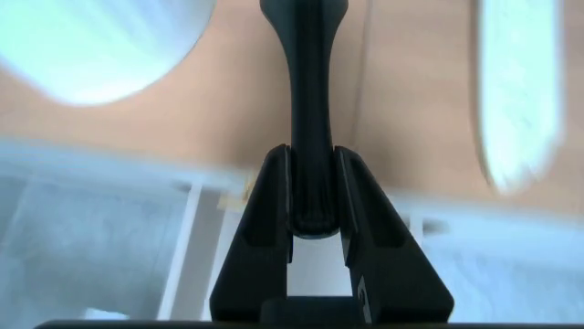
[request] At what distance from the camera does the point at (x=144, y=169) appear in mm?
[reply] about 223 millimetres
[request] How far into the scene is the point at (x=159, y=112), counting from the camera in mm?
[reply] about 217 millimetres
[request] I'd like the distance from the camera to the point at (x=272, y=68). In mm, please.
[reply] about 226 millimetres
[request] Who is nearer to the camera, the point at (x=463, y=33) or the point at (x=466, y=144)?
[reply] the point at (x=466, y=144)
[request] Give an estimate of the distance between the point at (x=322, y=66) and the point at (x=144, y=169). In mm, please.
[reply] about 157 millimetres
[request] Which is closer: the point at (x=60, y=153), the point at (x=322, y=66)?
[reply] the point at (x=322, y=66)
